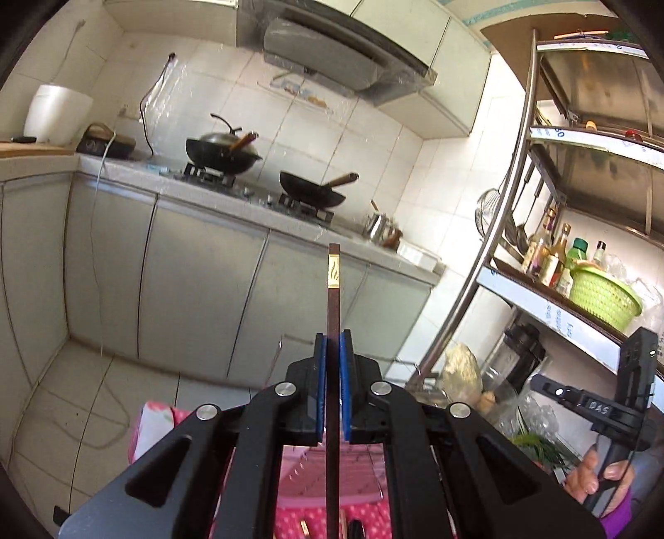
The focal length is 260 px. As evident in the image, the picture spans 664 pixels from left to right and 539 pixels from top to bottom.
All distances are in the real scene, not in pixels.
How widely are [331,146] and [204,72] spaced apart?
2.736 feet

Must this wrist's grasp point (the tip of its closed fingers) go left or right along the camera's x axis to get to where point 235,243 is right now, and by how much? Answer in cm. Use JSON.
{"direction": "left", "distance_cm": 30.5}

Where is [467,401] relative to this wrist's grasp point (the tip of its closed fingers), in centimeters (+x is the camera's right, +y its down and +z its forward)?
(32.7, 27.4, 36.9)

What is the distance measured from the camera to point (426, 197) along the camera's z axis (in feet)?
4.294

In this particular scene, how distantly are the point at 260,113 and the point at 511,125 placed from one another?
1.246m

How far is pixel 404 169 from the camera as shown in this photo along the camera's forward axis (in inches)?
57.51

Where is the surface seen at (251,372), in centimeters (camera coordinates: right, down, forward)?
(-33.6, 41.0, 97.2)

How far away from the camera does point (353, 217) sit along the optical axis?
146.3 cm

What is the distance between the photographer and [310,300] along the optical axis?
0.932 meters

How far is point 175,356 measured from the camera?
0.826 metres

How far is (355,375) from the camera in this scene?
8.8 centimetres

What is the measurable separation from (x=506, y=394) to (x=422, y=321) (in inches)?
25.63

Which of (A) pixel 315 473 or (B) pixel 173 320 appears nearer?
(A) pixel 315 473

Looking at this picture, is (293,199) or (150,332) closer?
(150,332)

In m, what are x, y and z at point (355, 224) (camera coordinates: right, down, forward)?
(0.132, -0.286, 1.483)

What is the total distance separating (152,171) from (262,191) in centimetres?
64.5

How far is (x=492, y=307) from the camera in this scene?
2.698 ft

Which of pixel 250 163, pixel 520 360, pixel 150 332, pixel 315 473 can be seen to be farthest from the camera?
pixel 250 163

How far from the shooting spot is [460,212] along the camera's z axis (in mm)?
1073

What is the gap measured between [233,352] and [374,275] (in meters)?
0.626

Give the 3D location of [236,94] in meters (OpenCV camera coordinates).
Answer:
(-0.489, -0.910, 0.998)

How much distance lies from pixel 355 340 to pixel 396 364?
298mm

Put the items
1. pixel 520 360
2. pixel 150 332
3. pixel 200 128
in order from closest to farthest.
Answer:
1. pixel 520 360
2. pixel 150 332
3. pixel 200 128

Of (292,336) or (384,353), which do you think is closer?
(292,336)

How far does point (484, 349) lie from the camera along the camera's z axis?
2.629ft

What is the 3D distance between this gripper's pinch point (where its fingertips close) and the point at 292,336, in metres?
0.875

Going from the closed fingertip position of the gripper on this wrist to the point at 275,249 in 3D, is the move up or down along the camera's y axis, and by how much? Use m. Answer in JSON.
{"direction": "up", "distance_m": 0.112}
